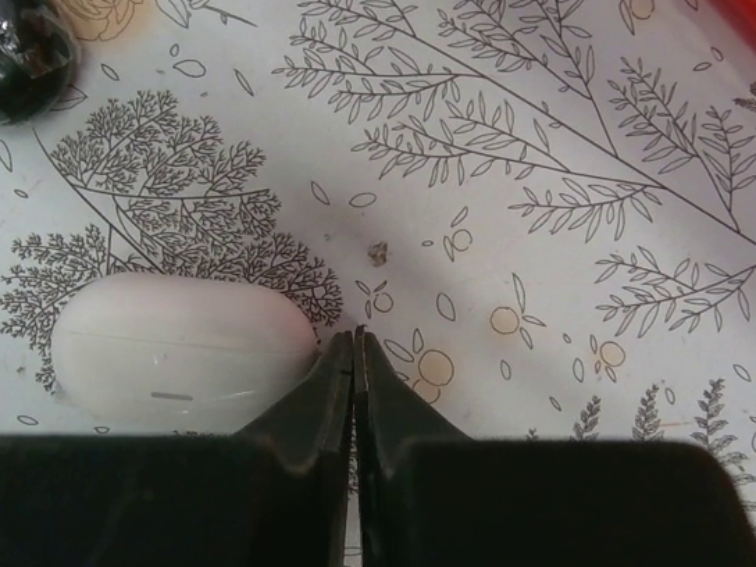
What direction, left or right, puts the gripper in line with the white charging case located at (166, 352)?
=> Left
